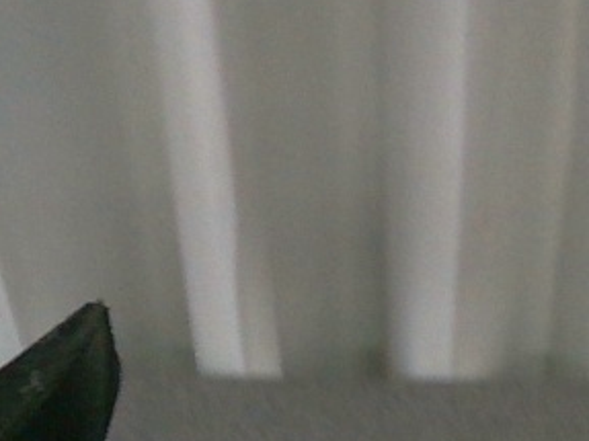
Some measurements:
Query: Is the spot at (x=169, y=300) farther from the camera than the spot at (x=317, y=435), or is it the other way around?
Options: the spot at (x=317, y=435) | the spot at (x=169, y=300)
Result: the spot at (x=169, y=300)
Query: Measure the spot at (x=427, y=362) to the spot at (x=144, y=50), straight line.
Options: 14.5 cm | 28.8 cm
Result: 28.8 cm
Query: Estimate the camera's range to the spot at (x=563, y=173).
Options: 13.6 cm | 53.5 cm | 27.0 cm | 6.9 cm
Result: 53.5 cm
